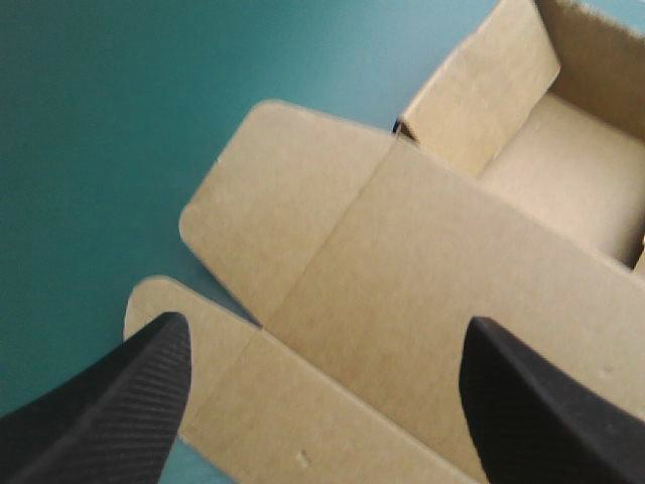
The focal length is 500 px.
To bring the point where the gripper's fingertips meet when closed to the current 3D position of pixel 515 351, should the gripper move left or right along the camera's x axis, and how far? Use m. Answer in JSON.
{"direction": "right", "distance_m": 0.037}

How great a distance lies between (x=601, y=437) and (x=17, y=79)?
1.775 ft

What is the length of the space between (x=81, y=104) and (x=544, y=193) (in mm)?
425

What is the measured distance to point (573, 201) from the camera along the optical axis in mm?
429

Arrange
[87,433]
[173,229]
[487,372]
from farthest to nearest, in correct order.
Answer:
1. [173,229]
2. [487,372]
3. [87,433]

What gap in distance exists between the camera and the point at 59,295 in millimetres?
404

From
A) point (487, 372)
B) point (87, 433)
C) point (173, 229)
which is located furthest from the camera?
point (173, 229)

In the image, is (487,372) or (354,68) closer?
(487,372)

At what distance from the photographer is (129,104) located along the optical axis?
46.9 cm

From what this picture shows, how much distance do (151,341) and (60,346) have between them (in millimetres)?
344

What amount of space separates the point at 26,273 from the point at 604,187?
1.606 feet

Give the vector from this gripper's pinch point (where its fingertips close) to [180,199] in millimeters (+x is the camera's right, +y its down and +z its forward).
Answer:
(-125, -49, 316)

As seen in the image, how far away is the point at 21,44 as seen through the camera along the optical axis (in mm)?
486

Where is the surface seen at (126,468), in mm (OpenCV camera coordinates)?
(-34, 43, 87)

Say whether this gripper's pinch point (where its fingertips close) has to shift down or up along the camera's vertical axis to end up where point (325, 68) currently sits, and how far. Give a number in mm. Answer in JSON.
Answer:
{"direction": "up", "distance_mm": 182}

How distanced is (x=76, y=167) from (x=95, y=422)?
41.9 centimetres

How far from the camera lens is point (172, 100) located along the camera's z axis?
47.3cm

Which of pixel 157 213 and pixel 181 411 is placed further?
pixel 157 213

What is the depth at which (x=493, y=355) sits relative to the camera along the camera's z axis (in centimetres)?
10.3

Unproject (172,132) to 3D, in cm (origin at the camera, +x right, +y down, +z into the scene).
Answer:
(-13.7, -8.0, 46.1)

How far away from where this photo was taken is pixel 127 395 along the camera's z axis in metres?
0.087

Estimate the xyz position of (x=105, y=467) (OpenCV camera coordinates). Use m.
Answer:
(-0.034, 0.039, 0.078)

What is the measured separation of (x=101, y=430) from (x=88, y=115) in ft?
1.460

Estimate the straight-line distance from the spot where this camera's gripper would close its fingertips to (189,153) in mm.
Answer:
365

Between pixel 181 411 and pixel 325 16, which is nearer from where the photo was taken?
pixel 181 411

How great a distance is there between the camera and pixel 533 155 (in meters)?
0.441

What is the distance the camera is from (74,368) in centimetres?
38.7
